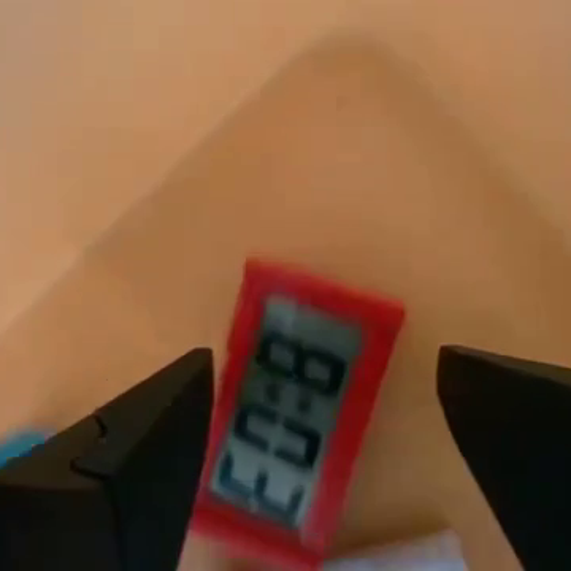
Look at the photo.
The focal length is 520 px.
Say the depth of the red digital clock @ [294, 416]. Round it.
~0.11 meters.
